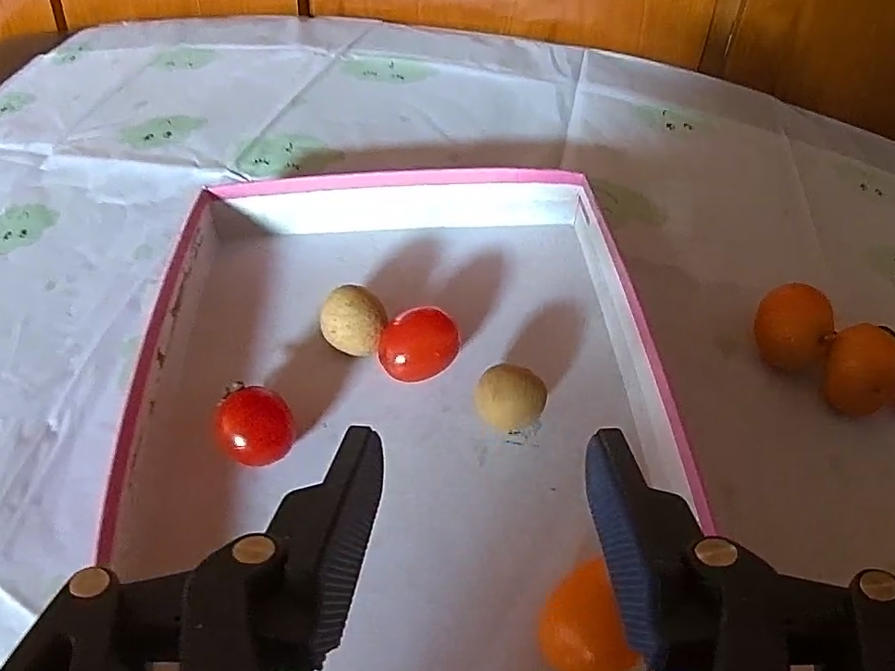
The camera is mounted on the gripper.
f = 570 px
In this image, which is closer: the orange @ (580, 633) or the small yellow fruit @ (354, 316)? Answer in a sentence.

Pretty sure it's the orange.

